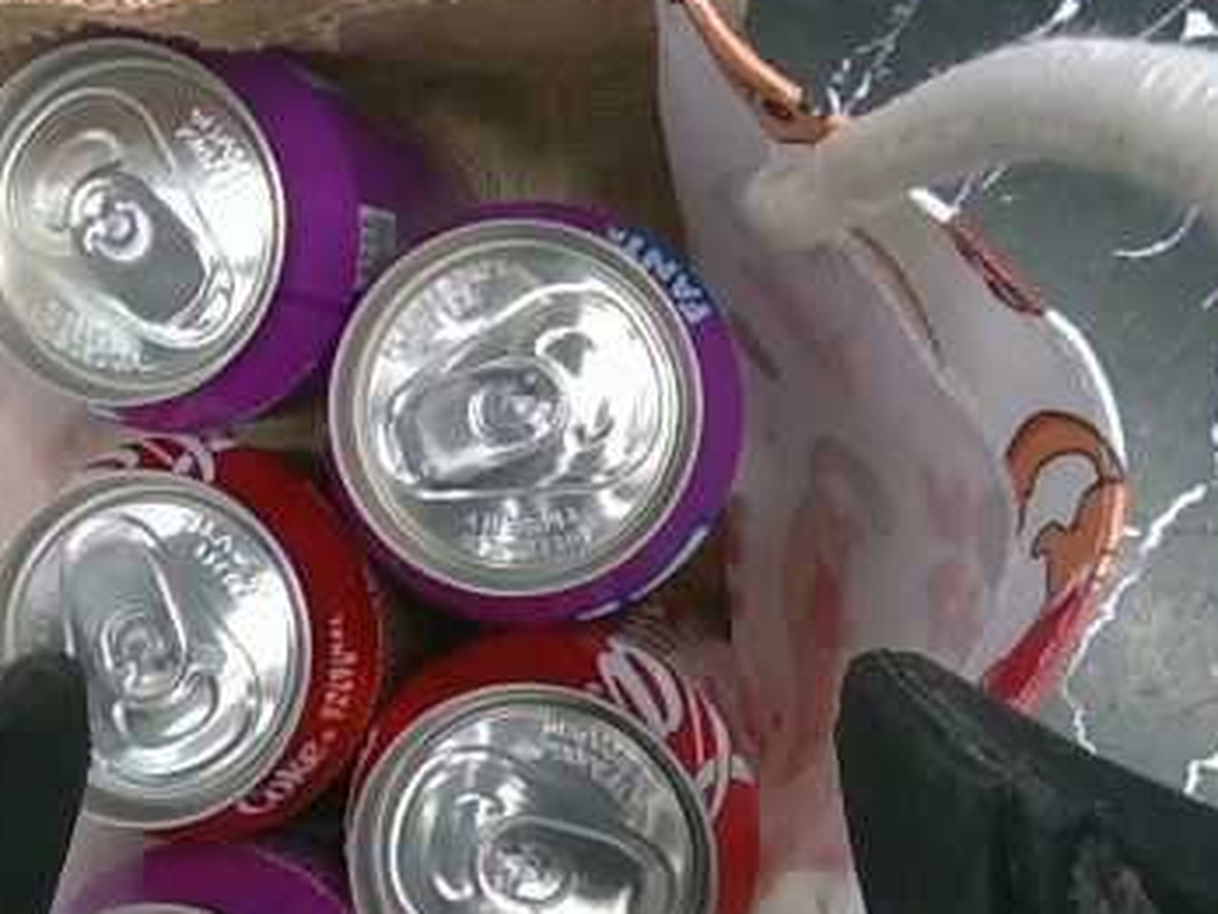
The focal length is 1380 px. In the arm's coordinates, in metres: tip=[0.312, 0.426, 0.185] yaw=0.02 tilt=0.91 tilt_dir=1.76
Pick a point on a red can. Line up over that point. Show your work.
Red can: at (544, 838)
Going straight down, the gripper lands at: (550, 637)
Gap right in the picture ~ 0.000 m
Gap up in the picture ~ -0.029 m
Picture right, in the arm's axes = (cos(yaw), sin(yaw)) = (cos(0.02), sin(0.02)) = (1.000, 0.020)
Picture up, in the arm's axes = (-sin(yaw), cos(yaw)) = (-0.020, 1.000)
Move = gap right * picture right + gap up * picture up = 0.000 * (1.000, 0.020) + (-0.029) * (-0.020, 1.000) = (0.001, -0.029) m
New position = tip + move = (0.312, 0.426) + (0.001, -0.029) = (0.313, 0.397) m
Distance to move = sqrt(0.001**2 + (-0.029)**2) = 0.029 m
Lined up before the move (within 0.02 m)? 0.029 >= 0.02, so no
